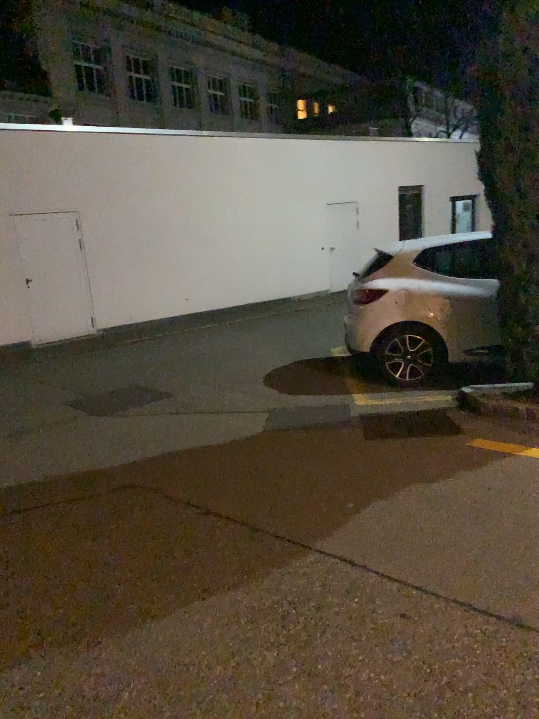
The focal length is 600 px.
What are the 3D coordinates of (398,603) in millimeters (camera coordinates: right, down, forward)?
(512, 989, 2346)

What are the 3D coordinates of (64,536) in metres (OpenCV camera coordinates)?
(-1.08, 0.98, 3.18)

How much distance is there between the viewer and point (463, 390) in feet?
15.5

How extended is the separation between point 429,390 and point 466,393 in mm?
319

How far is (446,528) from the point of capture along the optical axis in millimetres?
2881

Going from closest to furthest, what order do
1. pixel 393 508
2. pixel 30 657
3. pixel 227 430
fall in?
pixel 30 657 < pixel 393 508 < pixel 227 430

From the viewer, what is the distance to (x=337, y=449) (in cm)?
406

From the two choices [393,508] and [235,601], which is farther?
[393,508]

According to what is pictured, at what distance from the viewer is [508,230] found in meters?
4.09

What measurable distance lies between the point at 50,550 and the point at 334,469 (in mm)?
1694

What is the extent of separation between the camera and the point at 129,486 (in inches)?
149

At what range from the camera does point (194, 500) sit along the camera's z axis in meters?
3.49

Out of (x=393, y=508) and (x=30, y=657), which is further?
(x=393, y=508)

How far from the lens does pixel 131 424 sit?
4941 millimetres

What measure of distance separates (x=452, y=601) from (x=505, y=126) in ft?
10.3

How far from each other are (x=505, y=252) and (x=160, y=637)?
3293 mm

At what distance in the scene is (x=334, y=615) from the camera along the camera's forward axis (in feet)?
7.62

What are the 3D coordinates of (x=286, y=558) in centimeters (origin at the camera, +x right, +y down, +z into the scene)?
(8, 96, 276)

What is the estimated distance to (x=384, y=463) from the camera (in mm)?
3752

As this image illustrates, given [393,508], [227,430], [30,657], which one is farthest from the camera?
[227,430]

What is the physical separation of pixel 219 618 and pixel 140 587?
458 millimetres

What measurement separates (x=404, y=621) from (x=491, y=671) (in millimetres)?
360
